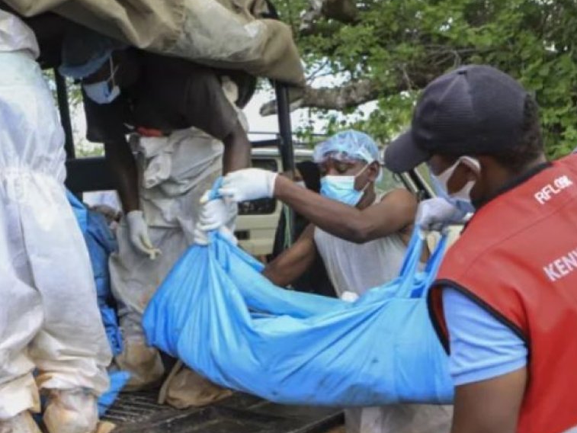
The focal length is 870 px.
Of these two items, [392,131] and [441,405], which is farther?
[392,131]

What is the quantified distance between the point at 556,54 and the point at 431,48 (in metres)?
1.32

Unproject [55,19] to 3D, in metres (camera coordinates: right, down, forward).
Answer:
(-0.78, -0.66, 2.92)

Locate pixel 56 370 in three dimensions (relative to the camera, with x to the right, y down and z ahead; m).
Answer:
(-0.68, 0.45, 2.55)

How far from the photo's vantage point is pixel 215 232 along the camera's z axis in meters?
3.01

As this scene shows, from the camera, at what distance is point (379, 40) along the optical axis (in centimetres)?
841

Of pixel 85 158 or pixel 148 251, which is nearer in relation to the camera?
pixel 148 251

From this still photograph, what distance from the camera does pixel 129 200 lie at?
3.55m

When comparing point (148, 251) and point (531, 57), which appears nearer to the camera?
point (148, 251)

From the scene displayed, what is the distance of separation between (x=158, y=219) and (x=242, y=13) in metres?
0.90

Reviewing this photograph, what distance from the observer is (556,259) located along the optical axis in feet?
5.01

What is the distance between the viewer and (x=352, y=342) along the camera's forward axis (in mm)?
2684

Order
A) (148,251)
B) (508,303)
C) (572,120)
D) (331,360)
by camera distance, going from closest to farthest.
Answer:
(508,303), (331,360), (148,251), (572,120)

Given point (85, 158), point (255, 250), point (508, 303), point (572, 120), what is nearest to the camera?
point (508, 303)

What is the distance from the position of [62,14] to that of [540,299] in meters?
1.79

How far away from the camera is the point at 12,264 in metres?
2.43

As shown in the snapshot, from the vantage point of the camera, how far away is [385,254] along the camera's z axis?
3329 millimetres

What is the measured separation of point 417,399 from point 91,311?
1.01m

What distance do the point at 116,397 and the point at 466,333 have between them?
188 centimetres

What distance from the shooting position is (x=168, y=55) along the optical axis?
312 cm

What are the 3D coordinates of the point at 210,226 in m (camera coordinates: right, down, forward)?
(-0.27, 0.03, 3.00)

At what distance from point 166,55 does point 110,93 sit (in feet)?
0.95

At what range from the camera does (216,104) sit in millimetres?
3288
